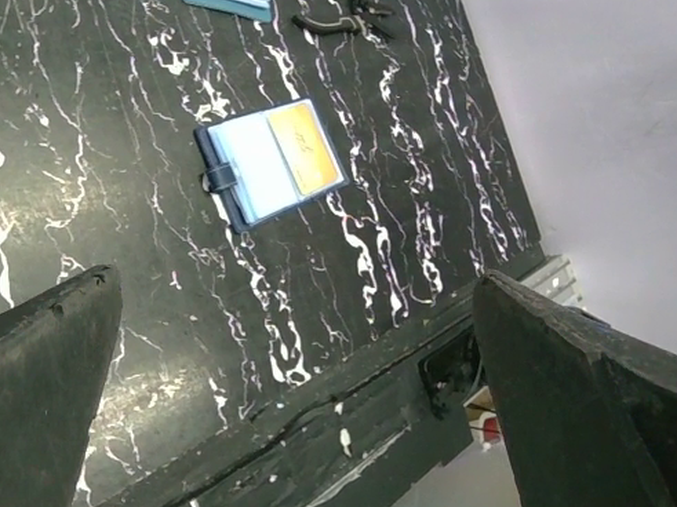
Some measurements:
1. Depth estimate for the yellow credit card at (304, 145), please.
It's 61.1 cm away.
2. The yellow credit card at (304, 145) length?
Approximately 9.1 cm.
